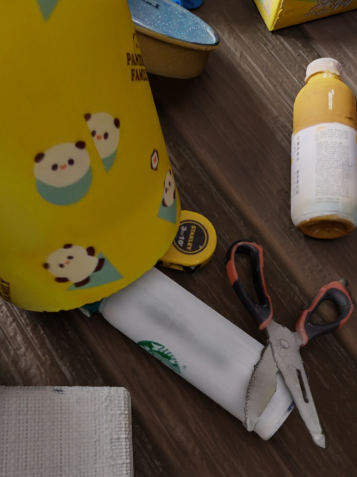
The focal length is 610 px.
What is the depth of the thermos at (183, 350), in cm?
53.8
